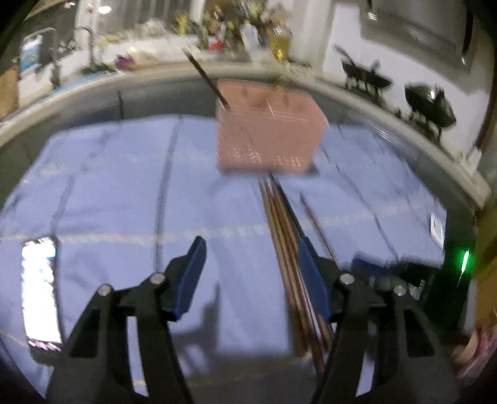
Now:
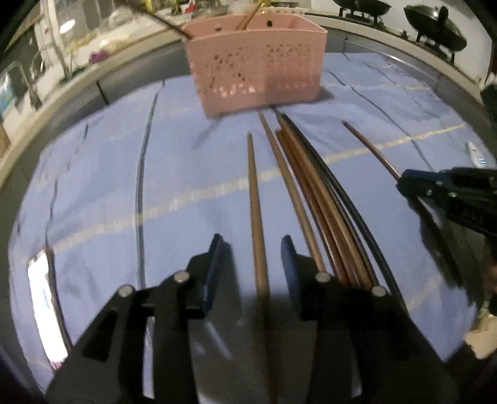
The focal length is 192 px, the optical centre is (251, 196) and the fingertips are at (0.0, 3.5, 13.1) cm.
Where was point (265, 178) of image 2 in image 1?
[258, 231]
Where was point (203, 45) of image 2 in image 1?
[235, 117]
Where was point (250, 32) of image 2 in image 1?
[270, 116]
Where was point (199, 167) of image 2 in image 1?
[210, 211]
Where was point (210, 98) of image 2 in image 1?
[226, 157]
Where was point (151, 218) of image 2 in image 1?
[168, 241]
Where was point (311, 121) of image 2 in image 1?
[297, 194]
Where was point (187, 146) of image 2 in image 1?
[201, 191]
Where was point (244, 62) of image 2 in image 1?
[259, 138]
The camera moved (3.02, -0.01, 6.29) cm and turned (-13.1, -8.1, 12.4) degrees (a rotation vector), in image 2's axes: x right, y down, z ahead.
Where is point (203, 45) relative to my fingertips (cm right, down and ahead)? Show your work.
Match in image 1: (235, 117)
Lens distortion: too large to triangulate
Estimated depth ~ 14.0 cm
Right of the camera ~ -4.7 cm
Down from the camera ~ -14.8 cm
From the fingertips = (right, down, depth) - fingertips = (-4.7, -14.8, 14.0) - (0.0, 3.5, 13.1) = (-4.7, -18.3, 0.9) cm
Would the fingertips close on that exact spot? no
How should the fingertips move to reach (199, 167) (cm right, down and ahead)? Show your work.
Match in image 1: (210, 211)
Lens distortion: small
With the camera's turn undone = (210, 211) rotated by (13.1, 8.1, -12.4) degrees = (237, 173)
Disparity in x = 237 - 199 = 38 px
Pixels from centre = 237 - 251 = -14 px
Depth = (focal length * move right - pixels from centre * move ahead) / disparity = (192 * 3.02 - (-14) * 6.29) / 38 = (579.84 - (-88.06)) / 38 = 667.9 / 38 = 17.6 cm
Right of the camera ~ -5.0 cm
Down from the camera ~ -2.8 cm
From the fingertips = (right, down, depth) - fingertips = (-5.0, -2.8, 17.6) - (0.0, 3.5, 13.1) = (-5.0, -6.3, 4.5) cm
Would the fingertips close on that exact spot? no
